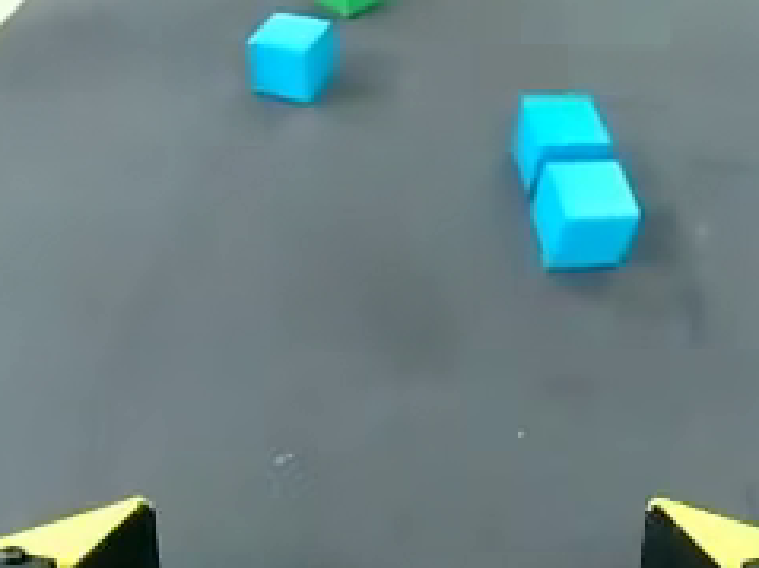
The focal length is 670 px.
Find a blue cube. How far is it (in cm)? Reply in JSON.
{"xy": [582, 204], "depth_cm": 23.6}
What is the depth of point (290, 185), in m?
0.27
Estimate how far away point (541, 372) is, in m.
0.23
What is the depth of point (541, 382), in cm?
22.5
